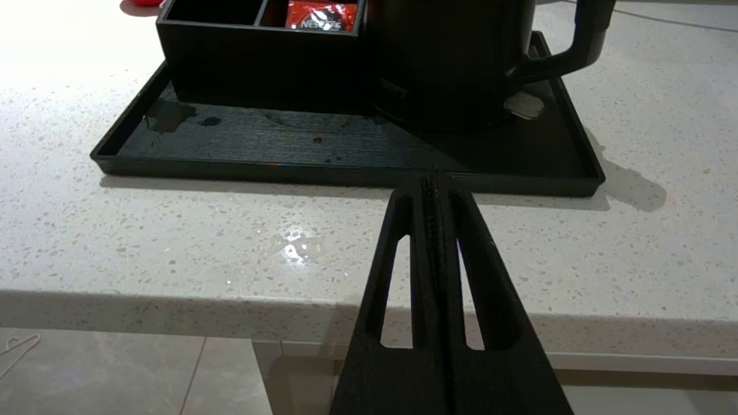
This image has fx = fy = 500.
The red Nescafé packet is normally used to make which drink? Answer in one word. Coffee
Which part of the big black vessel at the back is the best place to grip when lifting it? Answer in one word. Handle
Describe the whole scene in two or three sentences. A black tray sits on a pale speckled countertop, holding a black compartment box with a red packet in it and a large black vessel with a handle. There are dark wet-looking spots on the tray. The black gripper points toward it from the bottom of the view, and a tiled floor shows below the counter's edge.
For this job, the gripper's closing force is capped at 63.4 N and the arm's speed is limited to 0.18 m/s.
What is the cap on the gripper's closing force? The gripper's closing force is capped at 63.4 N.
Camera distance of the surface at column 320, row 122? Tell me briefly. Somewhere near 41 centimetres.
